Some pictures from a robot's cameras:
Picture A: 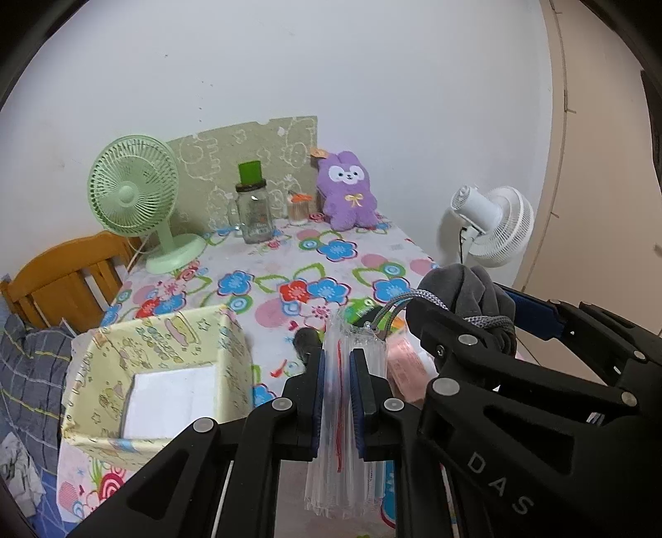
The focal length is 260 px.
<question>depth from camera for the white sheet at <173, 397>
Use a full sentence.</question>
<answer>The range from the camera to the white sheet at <173, 397> is 25.0 cm.</answer>
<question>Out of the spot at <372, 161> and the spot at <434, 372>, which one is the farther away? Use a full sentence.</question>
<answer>In this photo, of the spot at <372, 161> and the spot at <434, 372>, the more distant one is the spot at <372, 161>.</answer>
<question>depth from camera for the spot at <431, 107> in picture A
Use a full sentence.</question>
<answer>The camera is separated from the spot at <431, 107> in picture A by 59.3 cm.</answer>
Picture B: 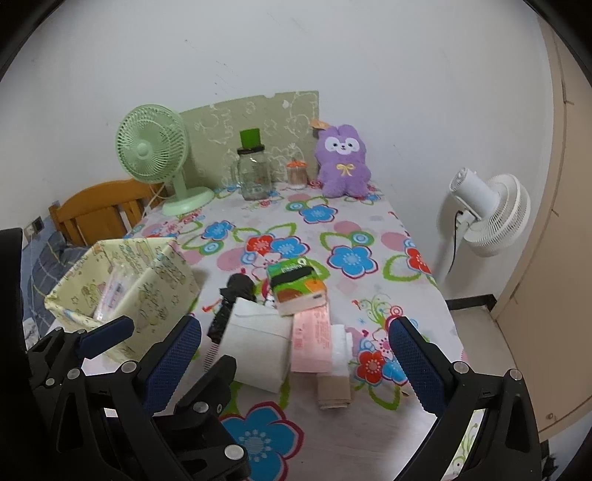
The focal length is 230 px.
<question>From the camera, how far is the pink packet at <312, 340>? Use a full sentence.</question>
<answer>The pink packet at <312, 340> is at a depth of 21.4 cm.</answer>
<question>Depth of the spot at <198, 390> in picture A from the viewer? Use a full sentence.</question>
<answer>The estimated depth of the spot at <198, 390> in picture A from the camera is 26.1 cm.</answer>
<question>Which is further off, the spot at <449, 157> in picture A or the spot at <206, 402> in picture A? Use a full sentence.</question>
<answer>Between the spot at <206, 402> in picture A and the spot at <449, 157> in picture A, the one that lies farther from the camera is the spot at <449, 157> in picture A.</answer>
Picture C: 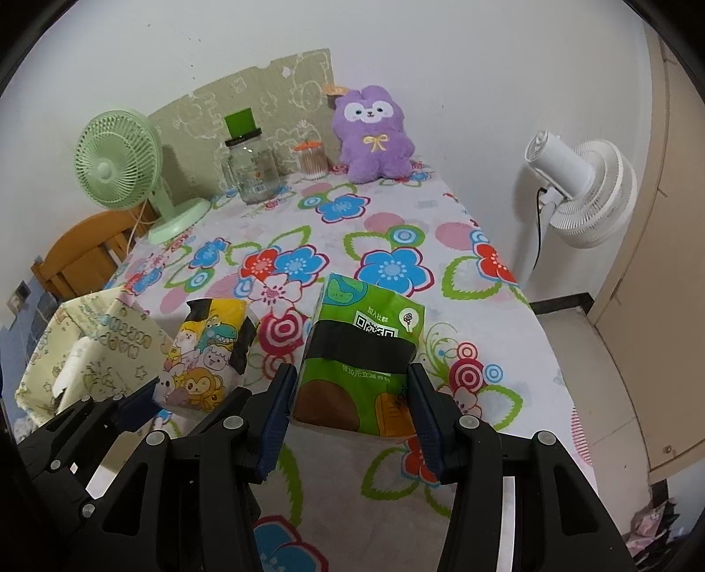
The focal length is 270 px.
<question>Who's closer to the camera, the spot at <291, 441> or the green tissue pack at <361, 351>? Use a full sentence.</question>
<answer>Looking at the spot at <291, 441> and the green tissue pack at <361, 351>, what sits nearer the lens is the green tissue pack at <361, 351>.</answer>
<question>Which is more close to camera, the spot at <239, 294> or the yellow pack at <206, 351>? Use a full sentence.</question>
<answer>Of the spot at <239, 294> and the yellow pack at <206, 351>, nearest the camera position is the yellow pack at <206, 351>.</answer>
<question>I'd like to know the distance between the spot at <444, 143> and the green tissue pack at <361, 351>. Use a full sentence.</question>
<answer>A straight line from the spot at <444, 143> to the green tissue pack at <361, 351> would be 61.0 cm long.</answer>
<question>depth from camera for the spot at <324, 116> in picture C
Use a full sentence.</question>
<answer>Relative to the camera, the spot at <324, 116> in picture C sits at a depth of 48.6 cm.</answer>
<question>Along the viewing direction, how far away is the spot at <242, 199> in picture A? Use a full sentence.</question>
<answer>The spot at <242, 199> in picture A lies at roughly 50.7 cm from the camera.</answer>
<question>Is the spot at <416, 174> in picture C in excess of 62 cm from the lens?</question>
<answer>No.</answer>
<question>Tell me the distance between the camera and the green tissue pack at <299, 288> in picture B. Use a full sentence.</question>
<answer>The green tissue pack at <299, 288> in picture B is at a depth of 24.0 cm.</answer>
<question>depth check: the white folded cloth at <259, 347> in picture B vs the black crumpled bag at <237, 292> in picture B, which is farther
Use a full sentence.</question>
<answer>Between the white folded cloth at <259, 347> in picture B and the black crumpled bag at <237, 292> in picture B, the one lying at greater depth is the black crumpled bag.</answer>
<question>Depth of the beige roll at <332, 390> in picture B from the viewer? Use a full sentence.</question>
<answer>Measured from the camera, the beige roll at <332, 390> in picture B is 18.3 cm away.</answer>
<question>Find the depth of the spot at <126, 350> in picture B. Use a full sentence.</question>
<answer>The z-distance from the camera to the spot at <126, 350> in picture B is 16.7 cm.</answer>
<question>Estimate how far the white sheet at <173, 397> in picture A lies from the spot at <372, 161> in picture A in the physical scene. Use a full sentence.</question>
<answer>distance from the spot at <372, 161> in picture A to the white sheet at <173, 397> in picture A is roughly 72.5 cm</answer>
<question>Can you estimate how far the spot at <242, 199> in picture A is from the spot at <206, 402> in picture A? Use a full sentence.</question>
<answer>The Euclidean distance from the spot at <206, 402> in picture A to the spot at <242, 199> in picture A measures 41.9 cm.</answer>
